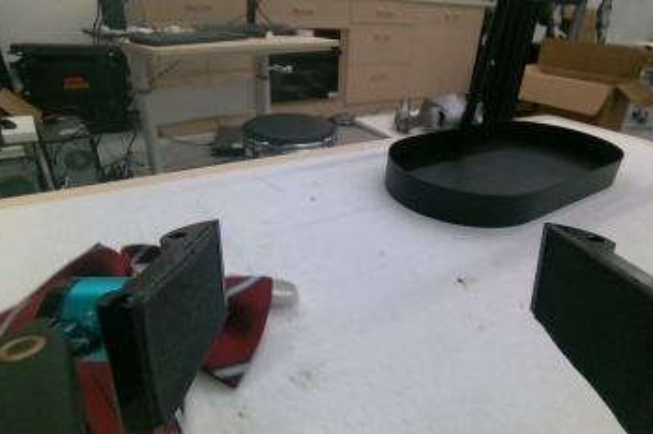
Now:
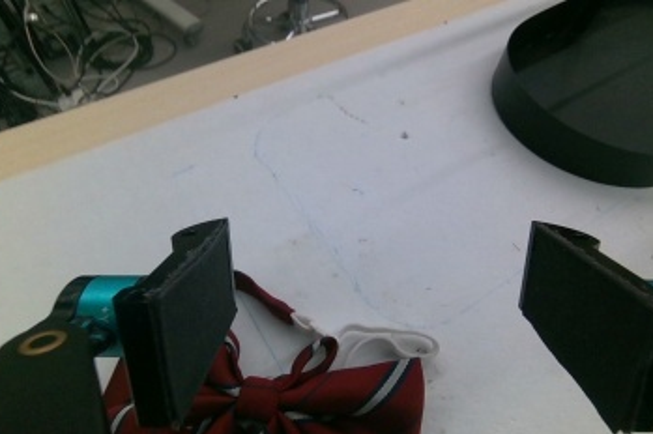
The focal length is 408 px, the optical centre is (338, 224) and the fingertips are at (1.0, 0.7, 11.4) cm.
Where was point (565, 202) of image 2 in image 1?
[428, 232]
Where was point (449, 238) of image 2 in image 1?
[331, 247]
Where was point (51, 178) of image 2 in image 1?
[38, 208]
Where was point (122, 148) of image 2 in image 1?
[99, 196]
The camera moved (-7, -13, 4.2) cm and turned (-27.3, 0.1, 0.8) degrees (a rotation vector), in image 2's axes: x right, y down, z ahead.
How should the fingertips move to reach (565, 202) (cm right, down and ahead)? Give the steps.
Match in image 1: (428, 232)
Lens distortion: small
With the camera's turn undone = (428, 232) rotated by (27.3, -0.1, -0.8) degrees = (436, 22)
Shift in y = 22 - 202 = -180 px
Pixels from centre = 22 - 224 = -202 px
Depth = (focal length * move down - pixels from centre * move ahead) / shift = (408 * (-13) - (-202) * 4.2) / (-180) = (-5304 - (-848.4)) / (-180) = -4455.6 / (-180) = 24.8 cm
Right of the camera ~ 14.0 cm
Down from the camera ~ -1.3 cm
Offset = (right, down, depth) - fingertips = (14.0, -1.3, 24.8) - (1.0, 0.7, 11.4) = (13.0, -2.0, 13.4) cm
Would the fingertips close on that exact spot? no
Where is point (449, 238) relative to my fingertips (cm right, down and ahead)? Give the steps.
Match in image 1: (331, 247)
Lens distortion: small
With the camera's turn undone = (331, 247) rotated by (27.3, -0.1, -0.8) degrees = (328, 42)
Shift in y = 42 - 238 = -196 px
Pixels from centre = 42 - 224 = -182 px
Depth = (focal length * move down - pixels from centre * move ahead) / shift = (408 * (-13) - (-182) * 4.2) / (-196) = (-5304 - (-764.4)) / (-196) = -4539.6 / (-196) = 23.2 cm
Right of the camera = (x - centre x) * depth / focal length = (449 - 338) * 23.2 / 408 = 6.3 cm
Down from the camera = (y - centre y) * depth / focal length = (238 - 224) * 23.2 / 408 = 0.8 cm
Offset = (right, down, depth) - fingertips = (6.3, 0.8, 23.2) - (1.0, 0.7, 11.4) = (5.3, 0.1, 11.8) cm
Would the fingertips close on that exact spot? no
